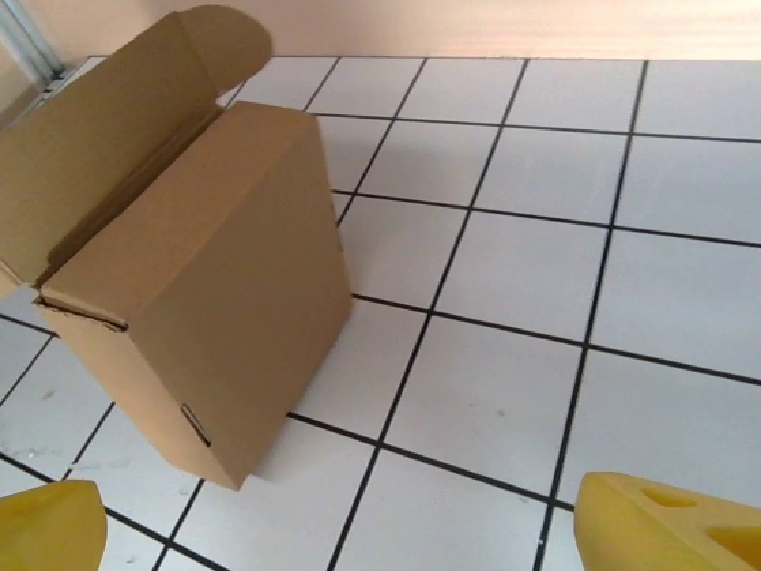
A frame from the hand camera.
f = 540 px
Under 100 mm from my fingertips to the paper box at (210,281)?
no
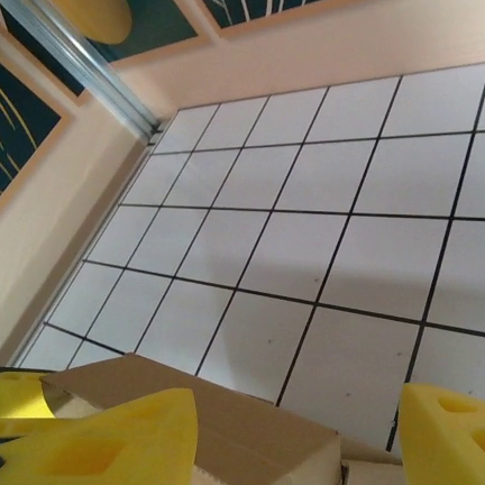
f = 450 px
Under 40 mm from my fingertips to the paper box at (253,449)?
no
